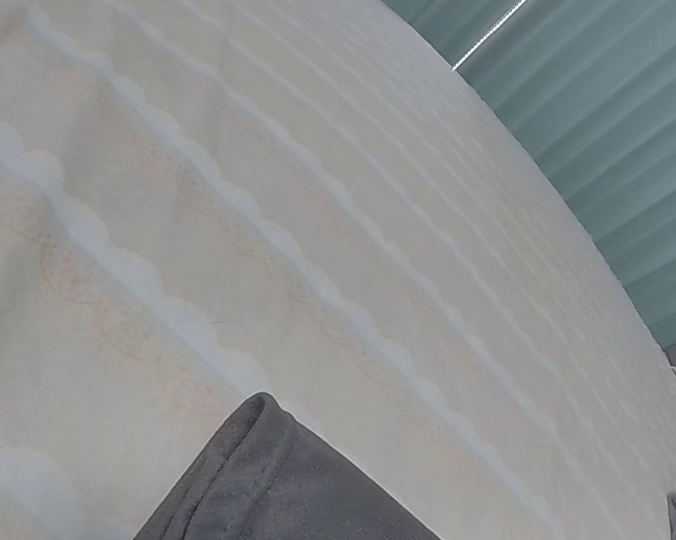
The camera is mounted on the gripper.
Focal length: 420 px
Looking from the camera, how much further away is the surface at (447, 20) than the surface at (513, 330), in centimeters? Roughly is fine. Reply in plain English.
Answer:
With the surface at (513, 330) set to zero depth, the surface at (447, 20) sits at 97cm.
What depth would a depth sensor at the camera report for the surface at (407, 339), in centimeters? Roughly is fine. Reply in plain English.
Answer:
Relative to the camera, the surface at (407, 339) sits at a depth of 24cm.
What's the range from the camera to the surface at (244, 131), in centimeters? Roughly is fine. Reply in plain English.
Answer:
The camera sees the surface at (244, 131) at a depth of 26cm.
Which is farther away in this picture, the surface at (221, 316) or the surface at (171, 398)? Reply in plain English.
Answer:
Of the surface at (221, 316) and the surface at (171, 398), the more remote from the camera is the surface at (221, 316).
From the camera, how far is the surface at (526, 535), in centimeters? Roughly is fine. Reply in plain English.
Answer:
The distance between the lens and the surface at (526, 535) is 21cm.
